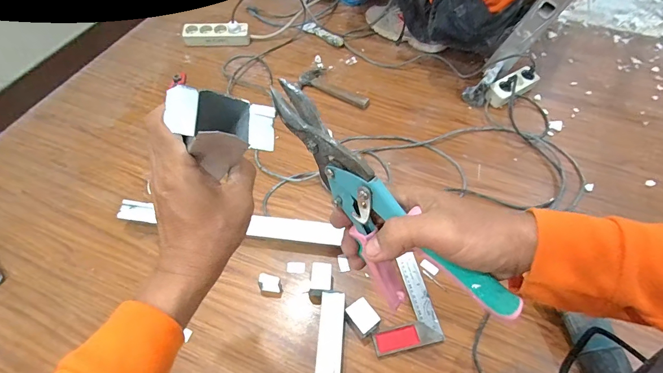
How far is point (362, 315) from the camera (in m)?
0.619
